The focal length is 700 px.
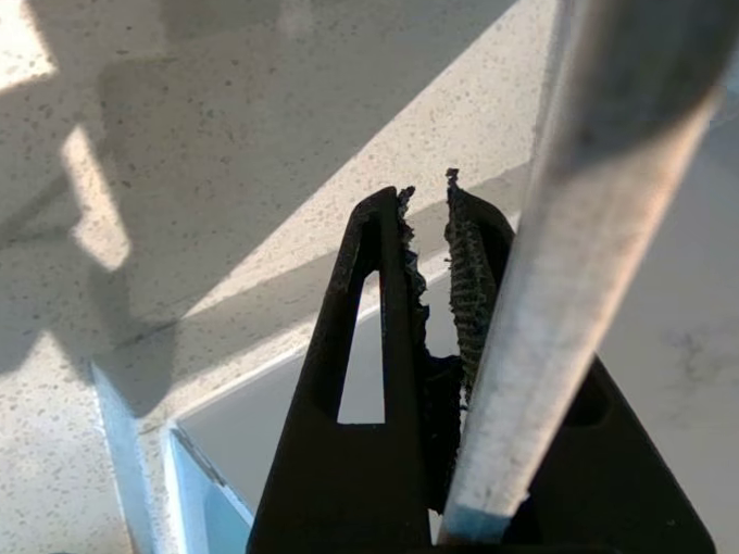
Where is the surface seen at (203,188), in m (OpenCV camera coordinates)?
(-0.078, -0.042, 0.326)

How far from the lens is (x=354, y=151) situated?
0.383m

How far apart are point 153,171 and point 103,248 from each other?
41 millimetres

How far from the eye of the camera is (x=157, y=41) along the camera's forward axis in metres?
0.271

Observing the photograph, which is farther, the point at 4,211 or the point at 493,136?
the point at 493,136

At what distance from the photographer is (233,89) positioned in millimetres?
308

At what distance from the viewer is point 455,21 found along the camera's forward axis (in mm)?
383

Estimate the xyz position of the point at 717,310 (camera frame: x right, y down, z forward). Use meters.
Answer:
(0.216, 0.020, 0.437)

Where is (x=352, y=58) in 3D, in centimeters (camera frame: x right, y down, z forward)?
(-0.9, -11.0, 34.6)

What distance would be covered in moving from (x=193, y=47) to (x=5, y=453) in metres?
0.208

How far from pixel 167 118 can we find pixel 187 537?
22.2 centimetres

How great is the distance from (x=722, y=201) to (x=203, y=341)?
0.400 m

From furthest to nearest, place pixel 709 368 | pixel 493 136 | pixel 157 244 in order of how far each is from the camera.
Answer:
1. pixel 493 136
2. pixel 709 368
3. pixel 157 244

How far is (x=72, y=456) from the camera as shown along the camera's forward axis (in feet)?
1.181

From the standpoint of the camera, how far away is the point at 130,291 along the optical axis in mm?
329

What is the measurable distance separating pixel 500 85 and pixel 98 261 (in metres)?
0.268

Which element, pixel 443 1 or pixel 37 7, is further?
pixel 443 1

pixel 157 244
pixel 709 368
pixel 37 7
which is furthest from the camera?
pixel 709 368

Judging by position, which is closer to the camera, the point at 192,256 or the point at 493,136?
the point at 192,256

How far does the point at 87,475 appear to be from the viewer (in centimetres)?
37.4

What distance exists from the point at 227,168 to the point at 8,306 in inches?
4.38

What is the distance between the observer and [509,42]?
427mm

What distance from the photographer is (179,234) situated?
1.086 ft
